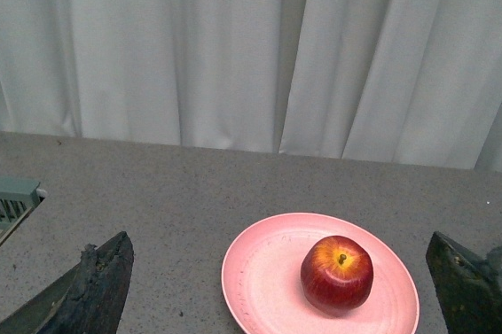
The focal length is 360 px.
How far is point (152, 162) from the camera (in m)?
0.672
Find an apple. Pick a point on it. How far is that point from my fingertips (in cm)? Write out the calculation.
Where the fingertips would meet: pixel (279, 243), depth ≈ 10.2 cm
Apple: pixel (337, 270), depth ≈ 36.9 cm
Ahead = object depth − fingertip depth = 36.9 − 10.2 = 26.7 cm
Right of the fingertips ≈ 8.8 cm
Down from the fingertips ≈ 7.7 cm
Total distance = √(ahead² + right² + down²) = √(26.7² + 8.8² + 7.7²) = 29.1 cm
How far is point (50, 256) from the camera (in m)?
0.466
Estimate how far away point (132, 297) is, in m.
0.416
